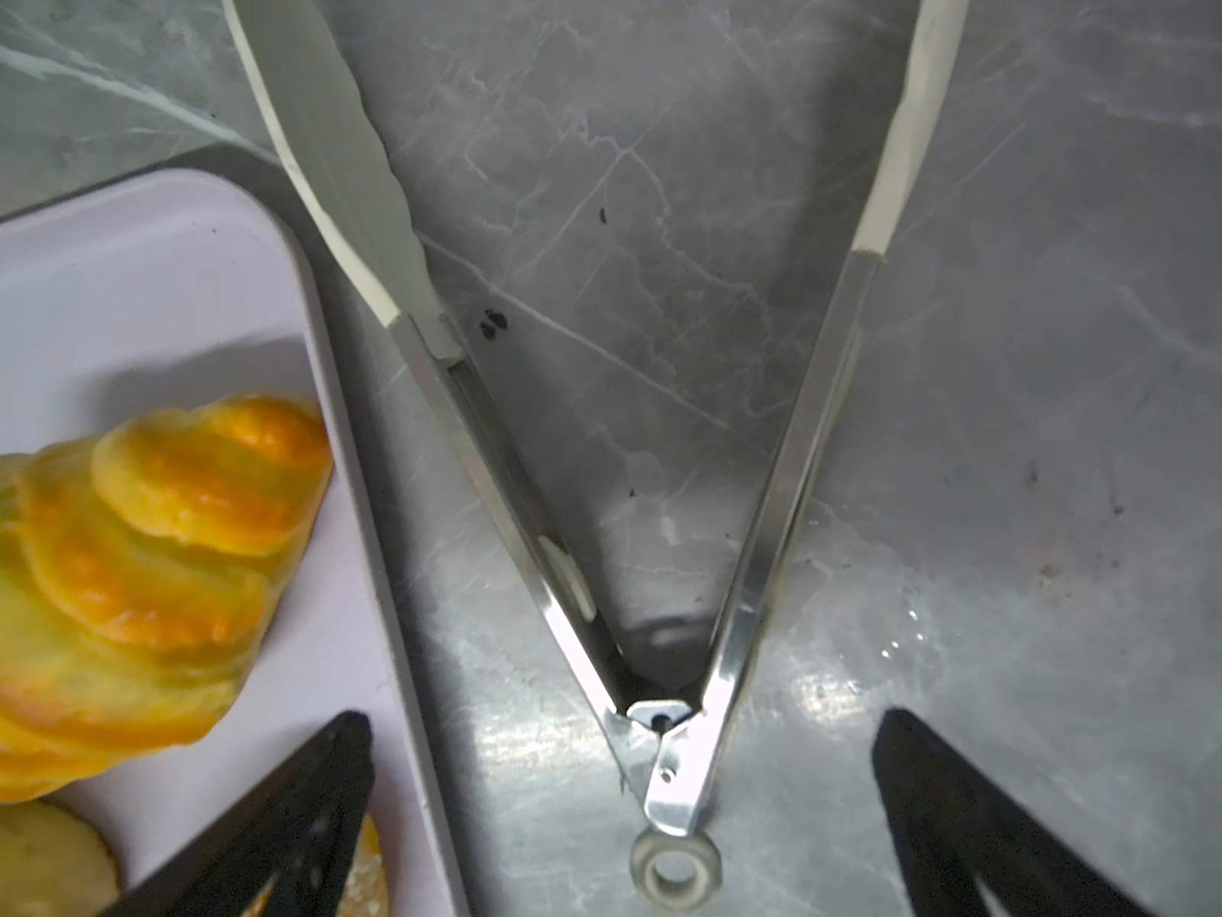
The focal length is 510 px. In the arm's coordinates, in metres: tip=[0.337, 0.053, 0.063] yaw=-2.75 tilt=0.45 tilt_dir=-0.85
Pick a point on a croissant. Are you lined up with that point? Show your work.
Croissant: at (91, 571)
Where the gripper would land: (642, 624)
Error right in the image ≈ -0.117 m
Error up in the image ≈ 0.024 m
Image right, in the arm's axes = (cos(yaw), sin(yaw)) = (cos(-2.75), sin(-2.75)) = (-0.924, -0.382)
Image up, in the arm's axes = (-sin(yaw), cos(yaw)) = (0.382, -0.924)
Move = error right × image right + error up × image up = -0.117 × (-0.924, -0.382) + 0.024 × (0.382, -0.924) = (0.117, 0.023) m
Target = tip + move = (0.337, 0.053) + (0.117, 0.023) = (0.454, 0.076) m
Distance to move = √(0.117² + 0.023²) = 0.119 m
Lined up (within 0.02 m)? 0.119 ≥ 0.02, so no
